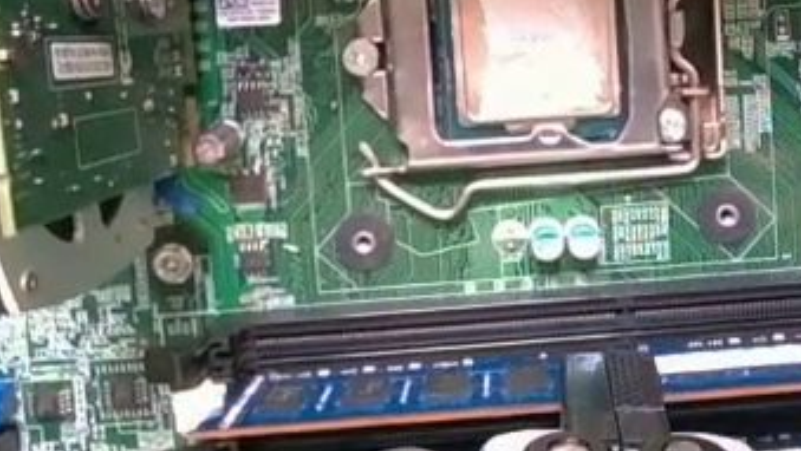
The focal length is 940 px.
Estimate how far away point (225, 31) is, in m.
0.188
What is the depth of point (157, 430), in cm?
19.2
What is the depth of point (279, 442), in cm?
17.1
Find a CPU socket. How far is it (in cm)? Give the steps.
Pixel: (532, 55)
Endpoints: (363, 85), (720, 49)
Apparent span = √((720 − 363)² + (85 − 49)²) = 359 px
Physical span ≈ 7.2 cm
Depth = focal length × physical span ÷ apparent span = 940 × 7.2 ÷ 359 = 18.9 cm
